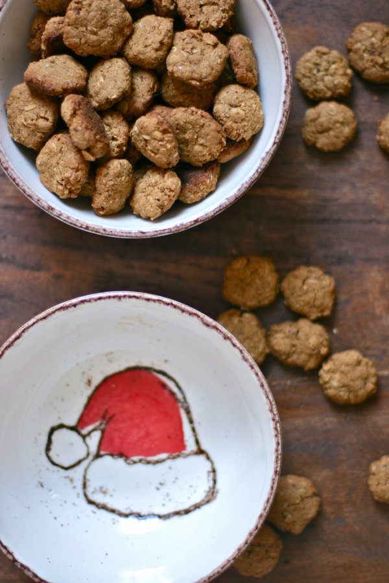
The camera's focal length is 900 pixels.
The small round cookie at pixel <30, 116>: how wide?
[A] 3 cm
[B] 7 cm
A
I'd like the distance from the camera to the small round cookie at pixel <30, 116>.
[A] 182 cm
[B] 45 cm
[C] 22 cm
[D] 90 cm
B
